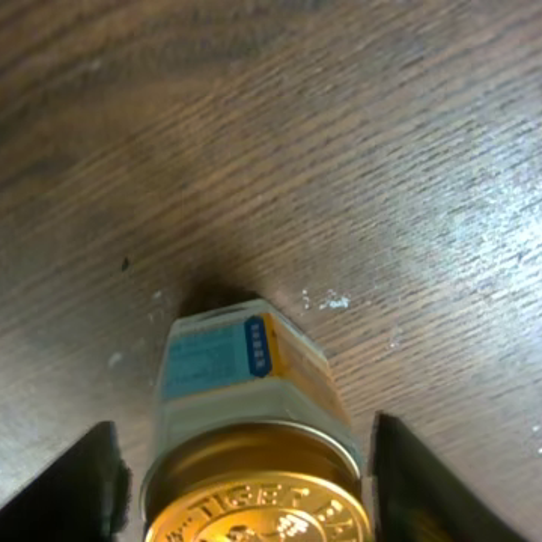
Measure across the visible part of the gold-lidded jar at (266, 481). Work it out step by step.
Actual span ≈ 3.5 cm
Edges: (145, 481), (360, 481)
Span in the image = 360 - 145 = 215 px
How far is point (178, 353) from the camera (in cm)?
10.5
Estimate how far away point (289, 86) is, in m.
0.096
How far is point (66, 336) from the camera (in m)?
0.120
